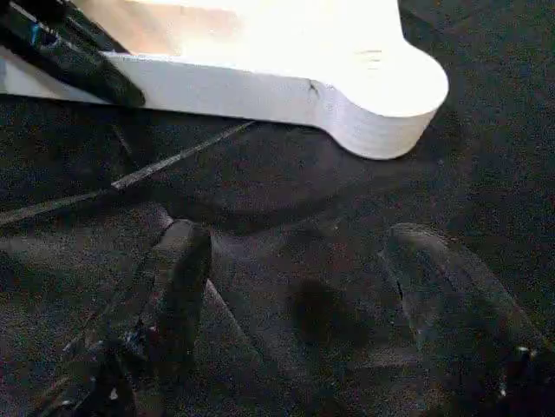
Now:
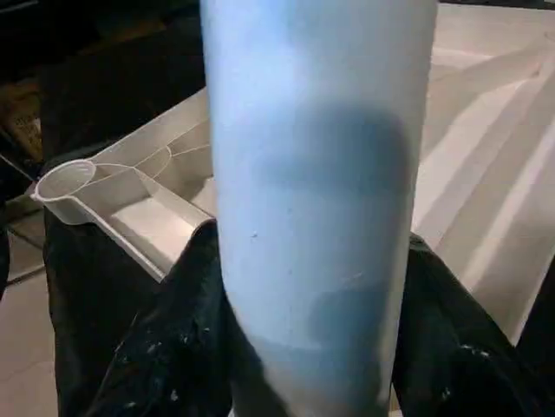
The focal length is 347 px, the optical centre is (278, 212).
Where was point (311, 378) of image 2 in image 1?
out of view
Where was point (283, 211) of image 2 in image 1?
out of view
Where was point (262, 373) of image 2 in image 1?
out of view
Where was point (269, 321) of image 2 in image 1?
out of view
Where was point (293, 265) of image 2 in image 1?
out of view
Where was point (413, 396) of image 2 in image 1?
out of view
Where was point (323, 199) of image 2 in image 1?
out of view
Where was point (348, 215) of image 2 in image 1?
out of view
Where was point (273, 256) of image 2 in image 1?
out of view
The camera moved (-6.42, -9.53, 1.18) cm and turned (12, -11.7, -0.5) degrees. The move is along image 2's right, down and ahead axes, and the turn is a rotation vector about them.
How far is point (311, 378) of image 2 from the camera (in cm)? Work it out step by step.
Match in image 1: out of view, so can't triangulate
Depth ≈ 7.1 cm
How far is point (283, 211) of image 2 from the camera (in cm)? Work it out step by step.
Match in image 1: out of view, so can't triangulate
Depth ≈ 6.0 cm
